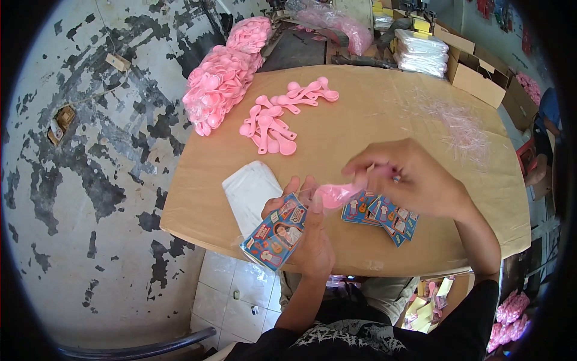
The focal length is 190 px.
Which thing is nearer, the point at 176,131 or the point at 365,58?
the point at 365,58

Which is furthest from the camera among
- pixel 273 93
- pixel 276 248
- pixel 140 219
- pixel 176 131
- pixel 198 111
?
pixel 176 131

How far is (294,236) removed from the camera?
0.230 m

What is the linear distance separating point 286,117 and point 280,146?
0.105 meters

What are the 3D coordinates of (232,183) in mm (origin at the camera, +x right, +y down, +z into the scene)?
(-113, 12, 387)

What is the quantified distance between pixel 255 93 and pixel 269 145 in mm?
240

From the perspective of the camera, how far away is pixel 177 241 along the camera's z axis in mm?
1033

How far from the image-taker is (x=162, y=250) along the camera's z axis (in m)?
0.901

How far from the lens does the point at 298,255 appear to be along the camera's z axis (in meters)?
0.222

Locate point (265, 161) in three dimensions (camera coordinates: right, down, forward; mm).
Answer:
(-42, -35, 410)

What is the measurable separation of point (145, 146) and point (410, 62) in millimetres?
1282

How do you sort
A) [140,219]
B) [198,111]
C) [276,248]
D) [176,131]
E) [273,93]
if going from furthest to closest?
1. [176,131]
2. [140,219]
3. [273,93]
4. [198,111]
5. [276,248]

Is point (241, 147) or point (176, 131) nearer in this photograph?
point (241, 147)

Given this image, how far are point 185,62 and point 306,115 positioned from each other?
1067 millimetres

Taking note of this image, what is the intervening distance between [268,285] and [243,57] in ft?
4.042

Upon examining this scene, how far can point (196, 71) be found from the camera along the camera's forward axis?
0.436m

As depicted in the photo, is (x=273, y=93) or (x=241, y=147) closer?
(x=241, y=147)

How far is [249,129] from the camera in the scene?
18.56 inches

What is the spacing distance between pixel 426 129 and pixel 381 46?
1.249ft

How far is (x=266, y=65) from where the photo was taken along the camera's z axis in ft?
2.130

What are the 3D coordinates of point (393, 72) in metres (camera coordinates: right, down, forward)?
(0.371, -0.359, 0.474)

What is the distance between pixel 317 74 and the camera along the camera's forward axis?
1.764 feet

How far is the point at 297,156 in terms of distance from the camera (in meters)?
0.389
